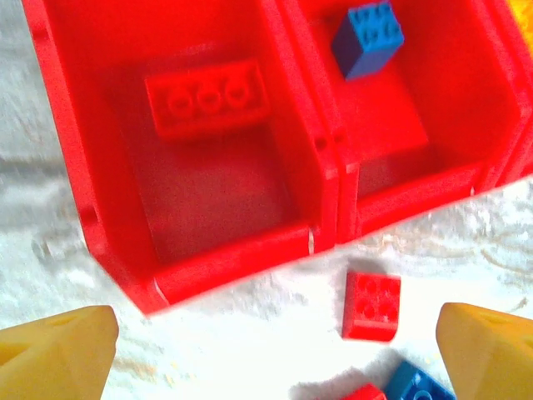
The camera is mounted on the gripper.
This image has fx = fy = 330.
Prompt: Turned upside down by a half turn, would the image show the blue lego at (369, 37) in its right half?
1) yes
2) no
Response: 2)

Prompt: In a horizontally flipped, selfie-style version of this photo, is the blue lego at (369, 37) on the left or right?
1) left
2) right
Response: 1)

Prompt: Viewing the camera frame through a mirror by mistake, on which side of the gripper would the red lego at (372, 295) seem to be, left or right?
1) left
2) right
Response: 1)

